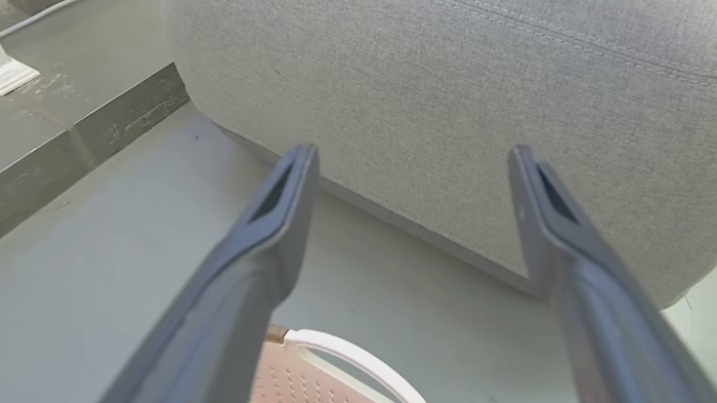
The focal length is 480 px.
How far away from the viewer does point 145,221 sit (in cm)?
56.5

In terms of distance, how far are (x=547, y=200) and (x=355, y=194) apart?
0.387 metres

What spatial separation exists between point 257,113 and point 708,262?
38.7cm

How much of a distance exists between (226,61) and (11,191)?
294 millimetres

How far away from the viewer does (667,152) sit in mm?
277

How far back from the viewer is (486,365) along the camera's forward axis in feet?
1.553

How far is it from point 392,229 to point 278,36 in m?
0.271

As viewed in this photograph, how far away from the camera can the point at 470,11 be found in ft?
0.971

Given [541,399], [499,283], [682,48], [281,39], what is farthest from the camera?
[499,283]

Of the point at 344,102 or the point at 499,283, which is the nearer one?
the point at 344,102

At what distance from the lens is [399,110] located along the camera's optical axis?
0.348m

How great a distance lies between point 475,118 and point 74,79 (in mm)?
531

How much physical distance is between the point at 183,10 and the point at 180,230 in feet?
0.814

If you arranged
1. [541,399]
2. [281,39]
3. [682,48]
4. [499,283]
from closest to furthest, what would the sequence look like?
[682,48] < [281,39] < [541,399] < [499,283]

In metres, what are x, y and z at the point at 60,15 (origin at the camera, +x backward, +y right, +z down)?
(-0.702, -0.442, -0.275)

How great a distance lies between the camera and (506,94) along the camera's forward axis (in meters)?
0.301

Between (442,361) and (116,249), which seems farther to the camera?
(116,249)

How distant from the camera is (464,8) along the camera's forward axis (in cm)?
29.7

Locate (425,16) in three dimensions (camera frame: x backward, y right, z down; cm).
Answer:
(-30.7, 4.5, -12.5)

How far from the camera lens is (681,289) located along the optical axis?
35.7 cm

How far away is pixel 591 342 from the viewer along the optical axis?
70 mm

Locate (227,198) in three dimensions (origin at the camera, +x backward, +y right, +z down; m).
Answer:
(-0.585, -0.154, -0.005)

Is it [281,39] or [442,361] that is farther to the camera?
[442,361]
